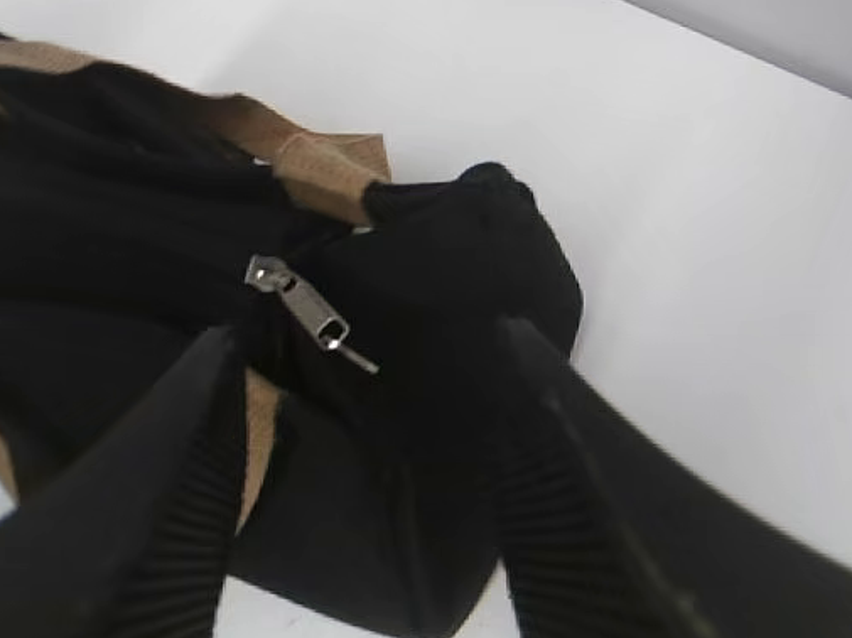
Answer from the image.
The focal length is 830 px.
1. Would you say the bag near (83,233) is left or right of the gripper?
Going by the photo, left.
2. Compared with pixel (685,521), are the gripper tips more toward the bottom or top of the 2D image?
The gripper tips are closer to the top edge than pixel (685,521).
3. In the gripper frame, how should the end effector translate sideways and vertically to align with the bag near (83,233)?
It's 0.075 metres left and 0.025 metres down in the gripper's frame.
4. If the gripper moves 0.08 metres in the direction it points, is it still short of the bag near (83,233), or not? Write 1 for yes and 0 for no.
1
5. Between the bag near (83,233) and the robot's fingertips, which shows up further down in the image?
In the image, the robot's fingertips appear further down.
